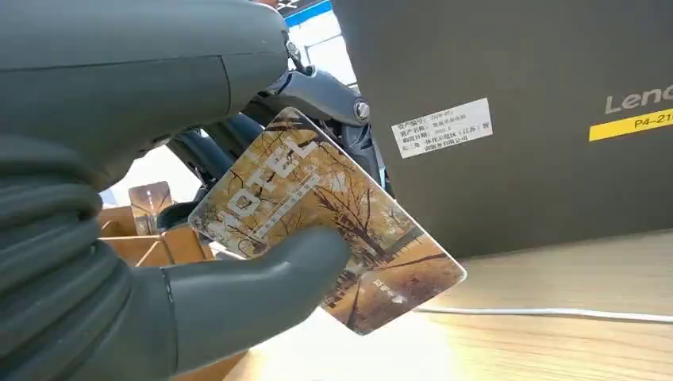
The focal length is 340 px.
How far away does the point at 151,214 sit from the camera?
263mm

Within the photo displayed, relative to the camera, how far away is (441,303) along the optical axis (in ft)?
1.60
